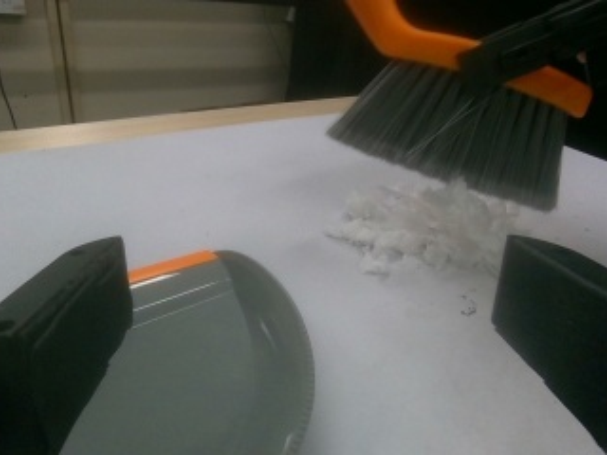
Give me the depth of the bristles at column 456, row 133.
(a) 9 inches (b) 5 inches
Answer: a
Let me know whether the point at column 332, row 76 is farther from the camera than 110 inches.
(a) Yes (b) No
Answer: b
From the camera, how far is the point at column 359, row 169?
(a) 16 inches (b) 4 inches (c) 8 inches
Answer: a
